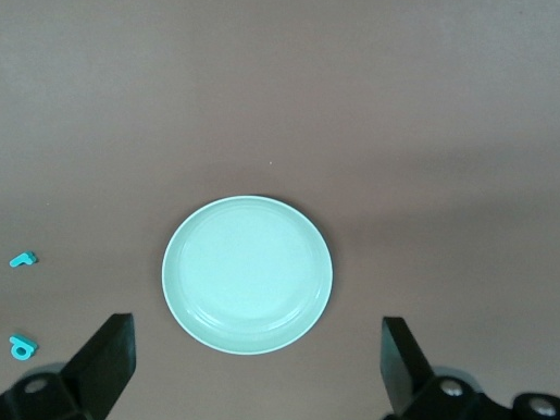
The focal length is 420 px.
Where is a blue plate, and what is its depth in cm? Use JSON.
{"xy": [247, 269], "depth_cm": 50.9}
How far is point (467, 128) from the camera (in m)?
0.490
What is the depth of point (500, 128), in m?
0.491
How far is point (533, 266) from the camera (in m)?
0.521
